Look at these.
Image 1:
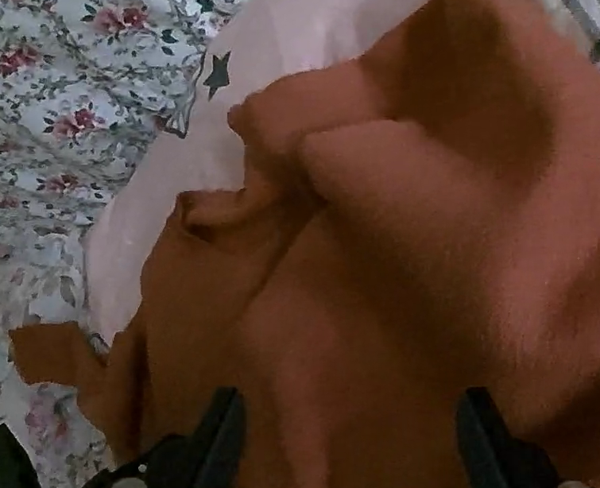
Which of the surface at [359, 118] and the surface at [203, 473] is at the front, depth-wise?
The surface at [203, 473].

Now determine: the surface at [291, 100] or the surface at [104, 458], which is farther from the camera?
The surface at [104, 458].

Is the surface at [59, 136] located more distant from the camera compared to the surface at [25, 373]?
No.

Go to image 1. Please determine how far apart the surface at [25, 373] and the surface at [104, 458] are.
Approx. 186 mm.

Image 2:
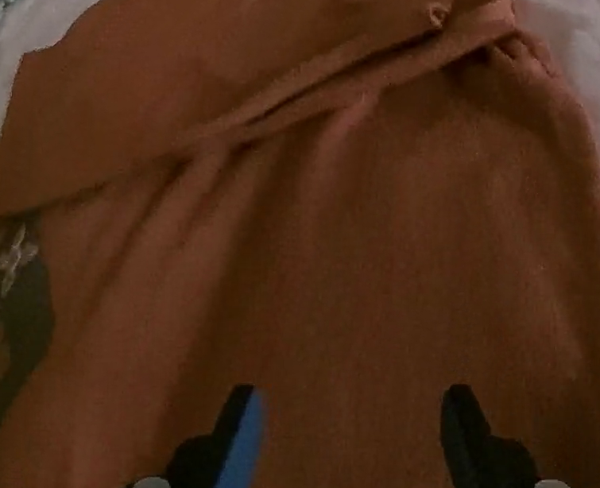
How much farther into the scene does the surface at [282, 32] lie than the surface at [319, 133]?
Approx. 66 mm.

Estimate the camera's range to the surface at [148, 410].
Approx. 217 mm.

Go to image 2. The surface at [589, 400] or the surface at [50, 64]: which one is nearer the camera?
The surface at [589, 400].

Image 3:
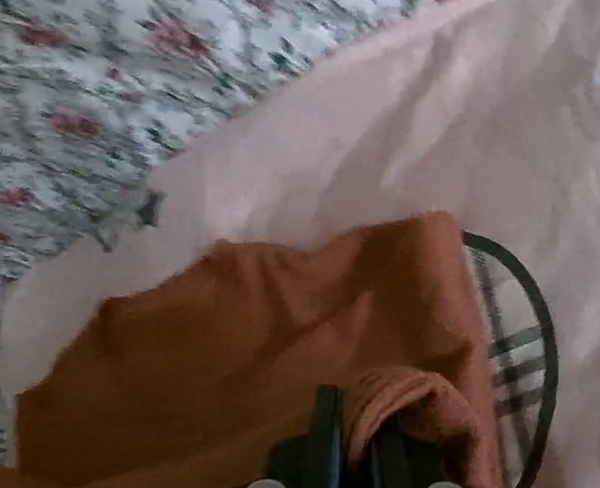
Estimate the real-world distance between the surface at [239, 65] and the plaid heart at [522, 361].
Approx. 288 mm.

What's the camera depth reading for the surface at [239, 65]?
Approx. 353 mm.

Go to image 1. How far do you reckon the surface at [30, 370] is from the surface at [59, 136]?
Approx. 348 mm.

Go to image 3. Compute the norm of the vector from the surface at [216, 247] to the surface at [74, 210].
Approx. 263 mm.

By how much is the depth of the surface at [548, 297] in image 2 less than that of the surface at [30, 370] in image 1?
465 mm.

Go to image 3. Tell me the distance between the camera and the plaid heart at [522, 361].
Approx. 174 mm.

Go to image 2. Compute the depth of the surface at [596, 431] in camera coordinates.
Approx. 118 mm.

